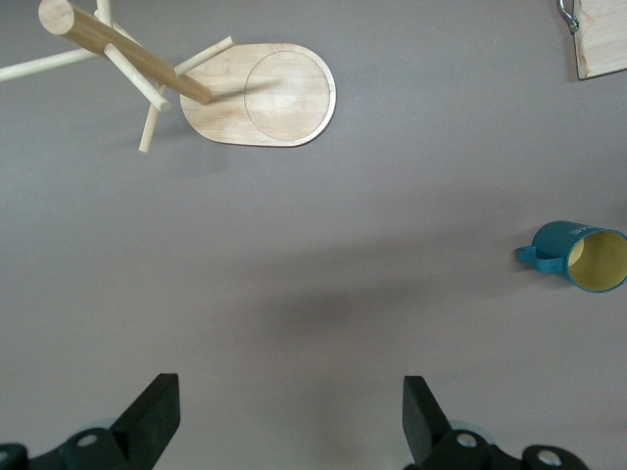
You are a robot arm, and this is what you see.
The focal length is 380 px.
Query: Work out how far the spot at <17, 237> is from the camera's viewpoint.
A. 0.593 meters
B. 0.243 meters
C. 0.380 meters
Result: A
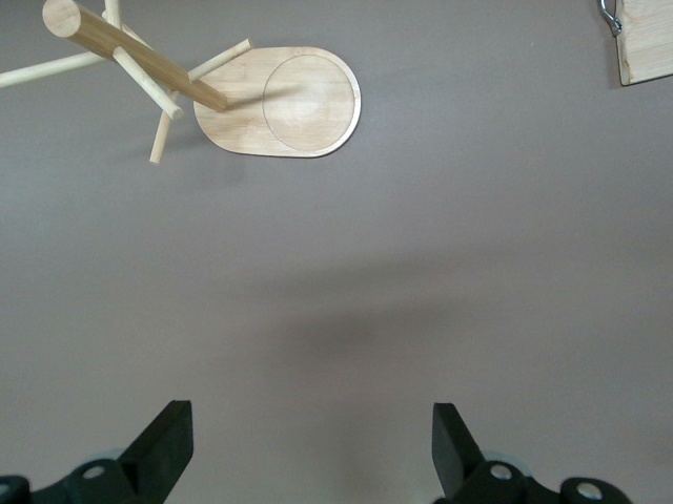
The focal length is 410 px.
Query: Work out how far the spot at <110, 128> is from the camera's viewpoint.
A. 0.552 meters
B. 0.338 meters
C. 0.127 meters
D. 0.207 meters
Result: A
